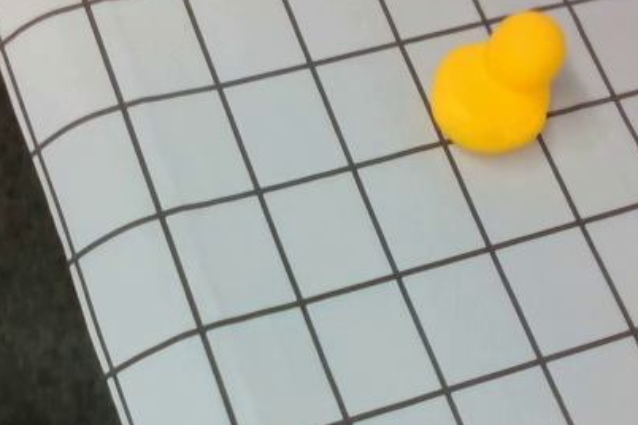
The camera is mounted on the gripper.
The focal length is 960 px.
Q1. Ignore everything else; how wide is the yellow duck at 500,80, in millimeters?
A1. 44mm.

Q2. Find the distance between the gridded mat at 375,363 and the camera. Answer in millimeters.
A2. 362mm.

